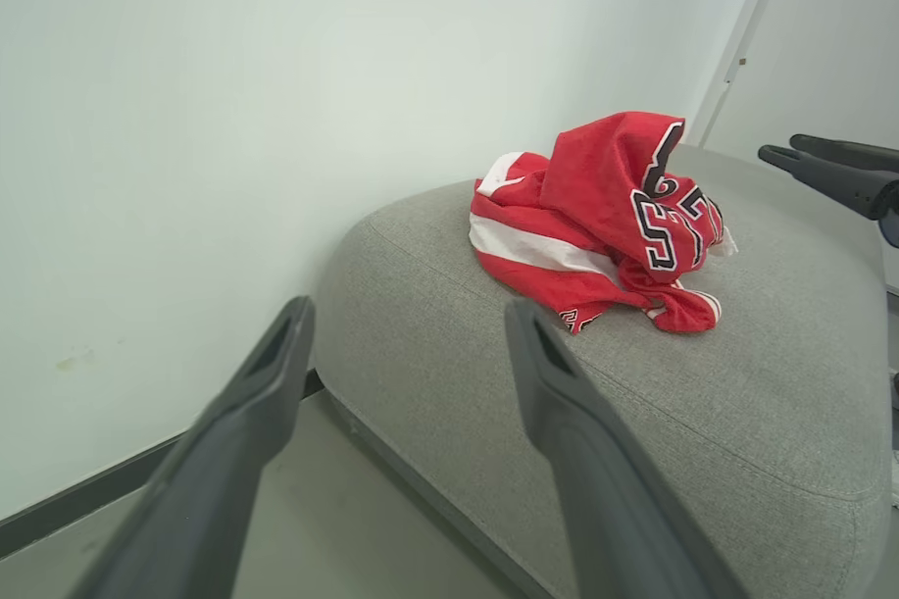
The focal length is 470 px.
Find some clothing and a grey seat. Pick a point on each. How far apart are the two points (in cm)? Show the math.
Clothing: pixel (592, 226), depth ≈ 38.6 cm
Grey seat: pixel (749, 400), depth ≈ 35.5 cm
Difference in the image plane ≈ 17.6 cm
Depth difference = 38.6 - 35.5 = 3.1 cm
Distance = √(difference in the image plane² + depth difference²) = √(17.6² + 3.1²) = 17.9 cm
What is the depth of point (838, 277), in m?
0.543
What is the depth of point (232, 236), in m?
0.498
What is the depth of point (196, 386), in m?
0.565
